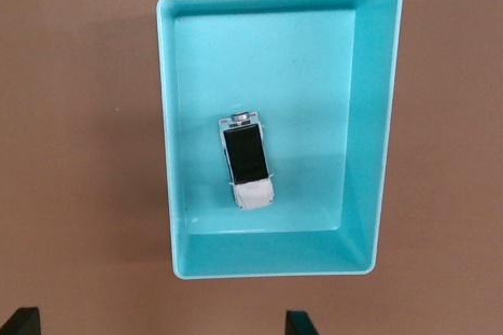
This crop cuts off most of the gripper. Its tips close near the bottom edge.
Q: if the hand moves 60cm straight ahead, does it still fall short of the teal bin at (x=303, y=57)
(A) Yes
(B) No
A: B
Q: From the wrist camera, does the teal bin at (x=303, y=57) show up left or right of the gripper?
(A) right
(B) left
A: A
